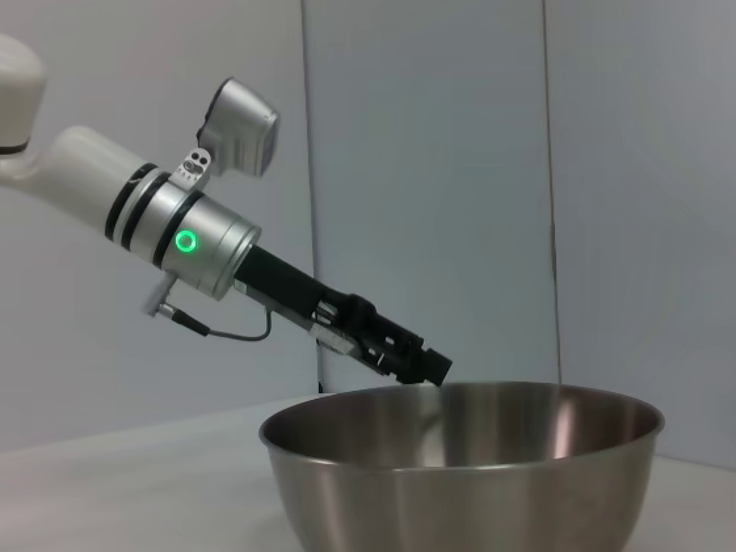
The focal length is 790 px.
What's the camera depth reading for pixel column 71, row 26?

89.5 cm

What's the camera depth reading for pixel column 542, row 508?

34.3 cm

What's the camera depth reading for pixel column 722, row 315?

61.9 cm

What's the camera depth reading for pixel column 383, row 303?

99.1 cm

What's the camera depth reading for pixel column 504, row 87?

80.8 cm

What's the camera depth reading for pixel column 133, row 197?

54.0 cm

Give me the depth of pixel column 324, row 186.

108.3 cm

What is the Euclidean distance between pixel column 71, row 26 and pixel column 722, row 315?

73.0 cm

